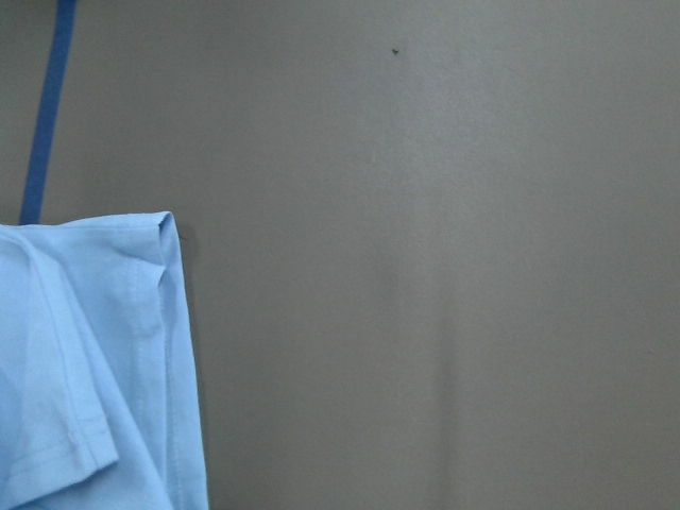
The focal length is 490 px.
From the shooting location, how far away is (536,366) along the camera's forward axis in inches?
9.92

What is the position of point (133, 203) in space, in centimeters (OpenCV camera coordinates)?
(-11.0, -2.6, 26.0)

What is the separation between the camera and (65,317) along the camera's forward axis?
238 millimetres

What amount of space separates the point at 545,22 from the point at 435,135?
3.98 inches

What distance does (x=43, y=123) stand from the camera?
264 mm

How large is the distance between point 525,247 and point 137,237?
0.660 ft

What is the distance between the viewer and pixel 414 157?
271 mm

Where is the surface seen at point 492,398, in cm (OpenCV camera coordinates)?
(7.6, 7.3, 24.8)

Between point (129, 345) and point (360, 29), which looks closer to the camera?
point (129, 345)

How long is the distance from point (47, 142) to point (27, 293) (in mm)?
83

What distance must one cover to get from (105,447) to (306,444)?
9.1 cm

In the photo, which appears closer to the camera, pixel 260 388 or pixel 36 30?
pixel 260 388

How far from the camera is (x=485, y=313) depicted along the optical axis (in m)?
0.256

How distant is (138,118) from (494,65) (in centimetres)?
20.3

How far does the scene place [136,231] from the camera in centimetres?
24.3

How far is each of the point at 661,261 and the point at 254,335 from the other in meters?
0.222

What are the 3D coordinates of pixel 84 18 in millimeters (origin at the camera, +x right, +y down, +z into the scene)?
(-145, -133, 277)

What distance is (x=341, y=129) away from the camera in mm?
272

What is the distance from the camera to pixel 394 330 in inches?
9.92

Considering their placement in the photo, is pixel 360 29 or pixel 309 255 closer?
pixel 309 255

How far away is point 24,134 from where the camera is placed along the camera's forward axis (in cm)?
26.2
